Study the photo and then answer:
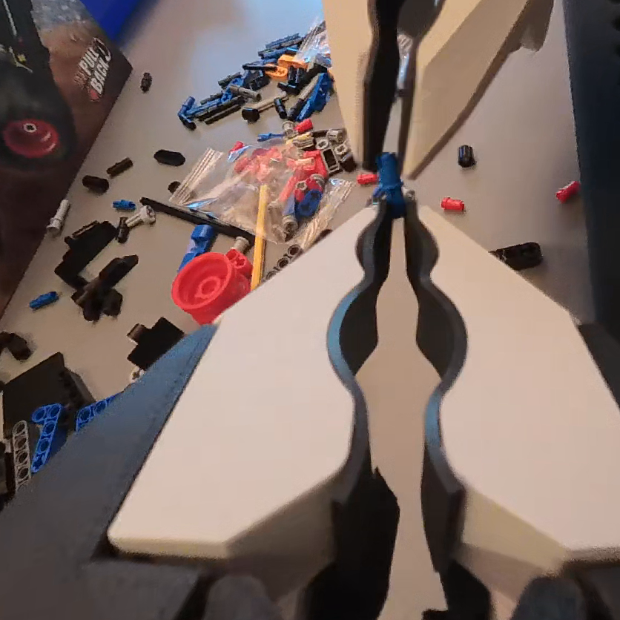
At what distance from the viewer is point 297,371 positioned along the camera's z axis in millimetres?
88

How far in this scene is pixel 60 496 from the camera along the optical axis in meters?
0.076

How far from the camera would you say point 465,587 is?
18.5cm

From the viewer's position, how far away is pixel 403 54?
33.0cm

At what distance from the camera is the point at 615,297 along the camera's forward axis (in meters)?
0.193

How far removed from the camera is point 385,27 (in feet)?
0.429

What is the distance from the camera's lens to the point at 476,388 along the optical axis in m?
0.081
